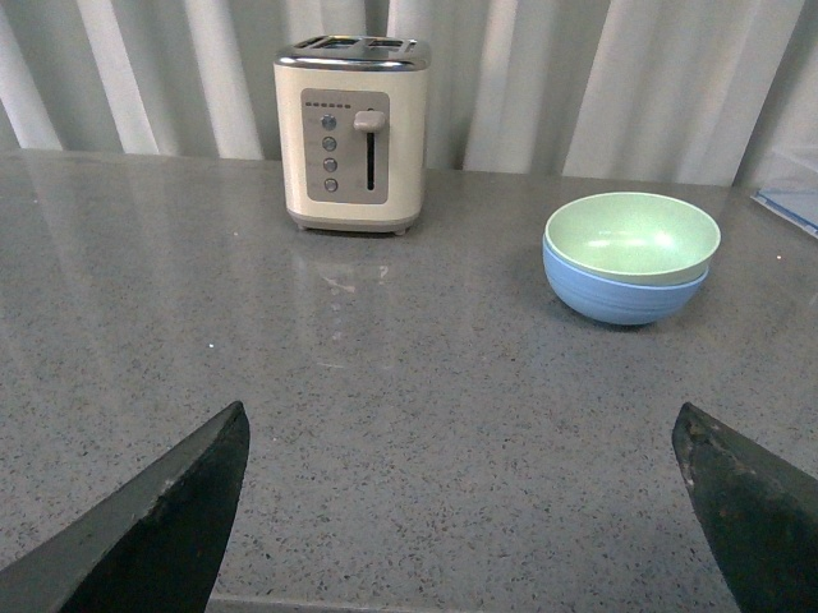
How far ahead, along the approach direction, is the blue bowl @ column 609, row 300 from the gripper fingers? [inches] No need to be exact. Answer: About 10 in
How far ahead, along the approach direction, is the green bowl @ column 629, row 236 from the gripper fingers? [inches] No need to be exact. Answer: About 15 in
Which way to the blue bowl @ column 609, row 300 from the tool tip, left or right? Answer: Right
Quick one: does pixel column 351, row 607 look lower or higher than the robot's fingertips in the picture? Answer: Lower
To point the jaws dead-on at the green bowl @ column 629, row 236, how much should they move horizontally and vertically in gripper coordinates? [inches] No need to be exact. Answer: Right: 8 in and down: 4 in
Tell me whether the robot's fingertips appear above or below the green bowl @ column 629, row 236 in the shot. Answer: Below
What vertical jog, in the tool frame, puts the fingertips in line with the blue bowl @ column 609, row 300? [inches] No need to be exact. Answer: Down: 5 in
